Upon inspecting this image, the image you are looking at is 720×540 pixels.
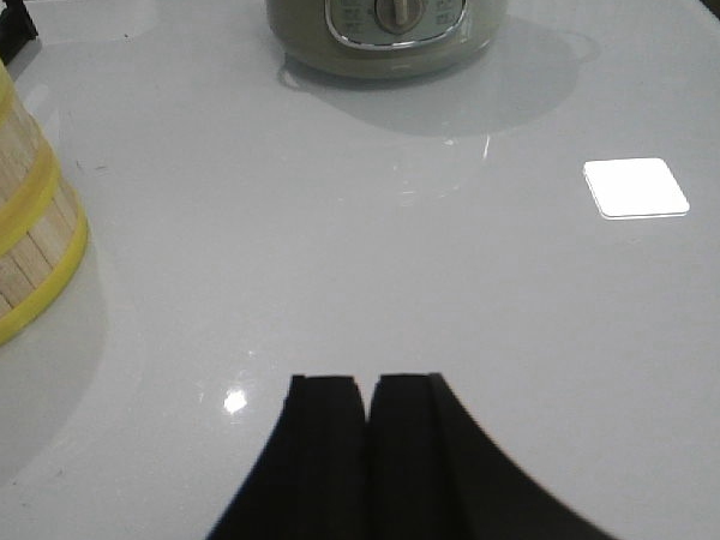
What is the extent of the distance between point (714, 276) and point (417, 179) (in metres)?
0.216

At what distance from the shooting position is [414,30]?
0.514 metres

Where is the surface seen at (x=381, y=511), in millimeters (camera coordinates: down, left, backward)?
(35, -3, -86)

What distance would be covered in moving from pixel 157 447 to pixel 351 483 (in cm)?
27.4

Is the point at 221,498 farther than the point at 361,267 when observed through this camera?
No

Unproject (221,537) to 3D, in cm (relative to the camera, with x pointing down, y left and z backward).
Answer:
(3.2, 1.7, -7.3)

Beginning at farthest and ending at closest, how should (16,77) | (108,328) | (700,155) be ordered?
1. (16,77)
2. (700,155)
3. (108,328)

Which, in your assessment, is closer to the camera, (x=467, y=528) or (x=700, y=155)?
(x=467, y=528)

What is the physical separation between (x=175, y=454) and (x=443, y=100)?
15.32 inches

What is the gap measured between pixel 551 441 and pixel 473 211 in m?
0.181

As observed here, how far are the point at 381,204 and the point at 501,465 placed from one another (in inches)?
14.56

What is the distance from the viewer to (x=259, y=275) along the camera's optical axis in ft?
1.338

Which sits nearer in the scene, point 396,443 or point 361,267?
point 396,443

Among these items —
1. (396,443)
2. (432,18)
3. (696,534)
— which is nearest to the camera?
(396,443)

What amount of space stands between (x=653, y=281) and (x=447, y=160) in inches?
7.19

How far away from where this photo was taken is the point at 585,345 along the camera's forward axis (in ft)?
1.168

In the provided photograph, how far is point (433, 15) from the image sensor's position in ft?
1.673

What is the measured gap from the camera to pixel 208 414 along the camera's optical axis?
34.0 centimetres

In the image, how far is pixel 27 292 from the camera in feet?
1.274

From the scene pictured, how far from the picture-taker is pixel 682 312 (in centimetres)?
36.9

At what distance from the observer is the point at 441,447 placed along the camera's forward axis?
3.78 inches

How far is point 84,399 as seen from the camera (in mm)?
354

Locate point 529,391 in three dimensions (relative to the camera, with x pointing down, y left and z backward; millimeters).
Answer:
(69, -96, -336)
